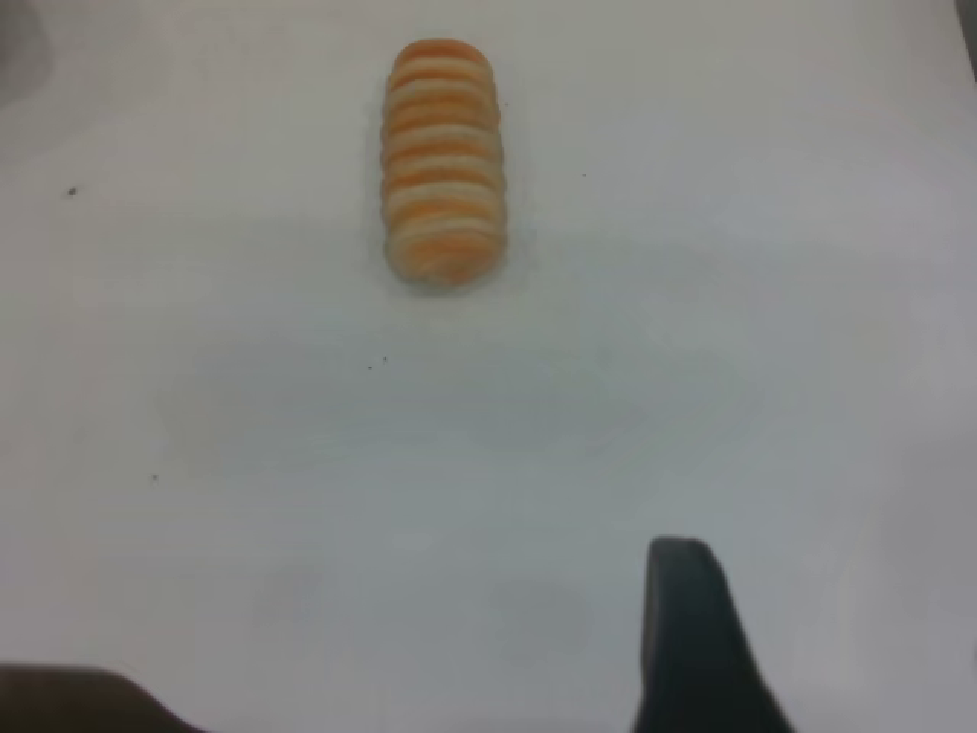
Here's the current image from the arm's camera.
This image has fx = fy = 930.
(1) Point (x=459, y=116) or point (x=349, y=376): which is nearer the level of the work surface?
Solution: point (x=349, y=376)
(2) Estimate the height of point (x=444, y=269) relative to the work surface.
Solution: 2.6 cm
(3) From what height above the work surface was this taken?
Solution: 41.5 cm
